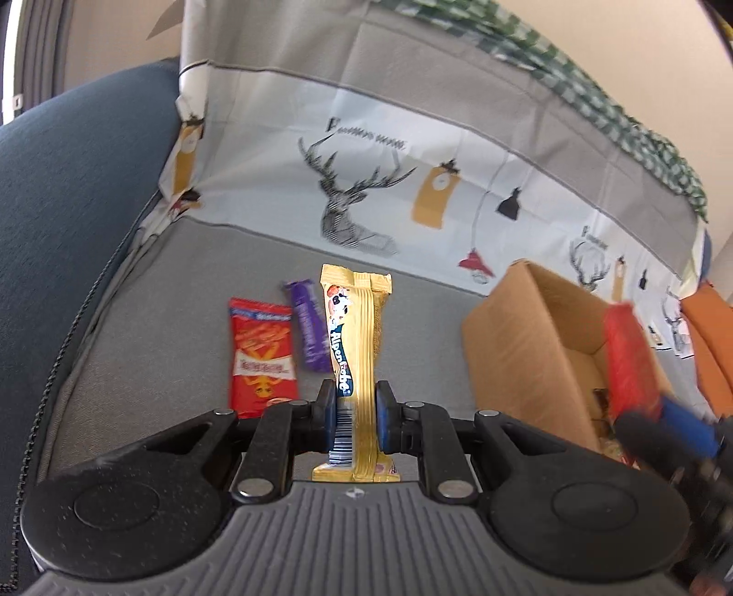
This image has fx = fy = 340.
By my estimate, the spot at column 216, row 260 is 36.2 cm from the camera.
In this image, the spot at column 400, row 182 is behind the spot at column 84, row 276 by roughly 30.9 cm.
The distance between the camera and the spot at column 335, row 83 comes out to 44.4 cm.
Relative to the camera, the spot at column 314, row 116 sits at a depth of 46.5 cm.
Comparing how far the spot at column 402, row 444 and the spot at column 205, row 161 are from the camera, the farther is the spot at column 205, row 161.
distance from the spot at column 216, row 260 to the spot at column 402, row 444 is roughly 33.0 cm
